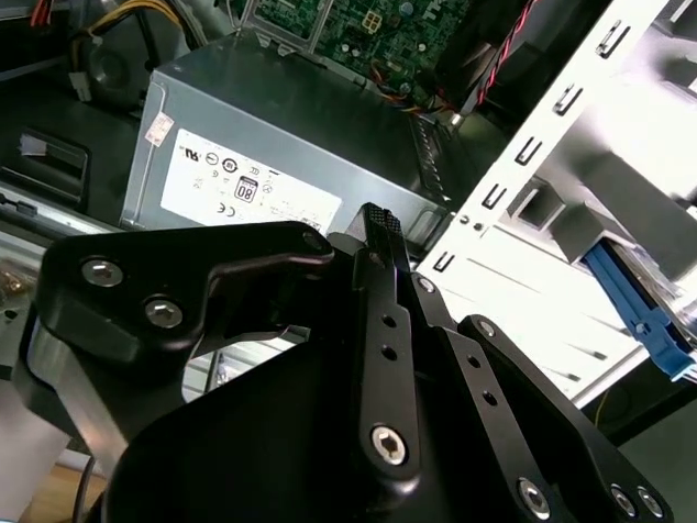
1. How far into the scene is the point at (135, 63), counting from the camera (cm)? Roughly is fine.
Its depth is about 31 cm.
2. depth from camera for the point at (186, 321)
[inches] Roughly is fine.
The point at (186, 321) sits about 3 in away.
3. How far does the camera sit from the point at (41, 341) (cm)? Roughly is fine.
That's 7 cm.
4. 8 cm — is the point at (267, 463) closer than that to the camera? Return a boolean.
true
